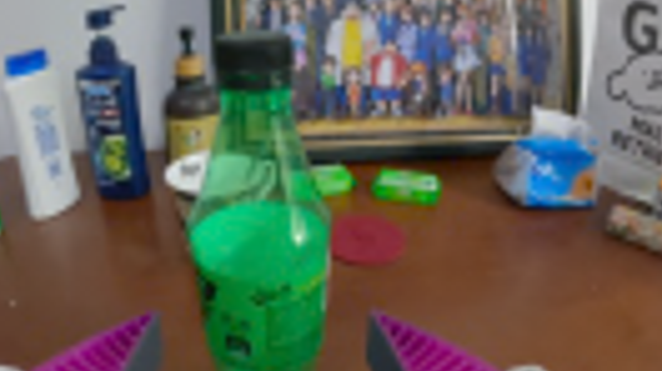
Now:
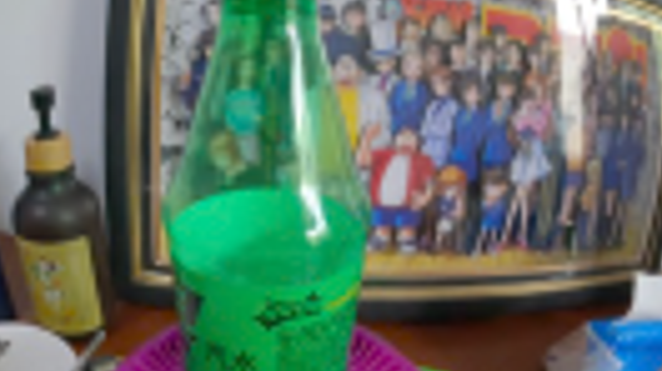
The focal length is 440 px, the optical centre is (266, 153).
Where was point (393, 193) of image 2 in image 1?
[385, 79]
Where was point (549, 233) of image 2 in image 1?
[485, 102]
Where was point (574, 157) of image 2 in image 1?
[495, 55]
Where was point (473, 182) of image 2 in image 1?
[431, 71]
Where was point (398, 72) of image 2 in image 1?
[381, 10]
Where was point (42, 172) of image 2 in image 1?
[186, 76]
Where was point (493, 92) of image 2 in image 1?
[438, 18]
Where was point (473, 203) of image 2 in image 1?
[433, 83]
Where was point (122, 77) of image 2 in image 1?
[221, 21]
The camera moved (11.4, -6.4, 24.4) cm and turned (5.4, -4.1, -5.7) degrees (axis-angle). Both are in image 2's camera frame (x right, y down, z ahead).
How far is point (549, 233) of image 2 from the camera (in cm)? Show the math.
Match in image 1: (485, 102)
Lens distortion: too large to triangulate
Estimated depth ≈ 36.3 cm
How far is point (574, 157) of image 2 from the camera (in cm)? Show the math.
Match in image 1: (495, 55)
Lens distortion: too large to triangulate
Estimated depth ≈ 35.0 cm
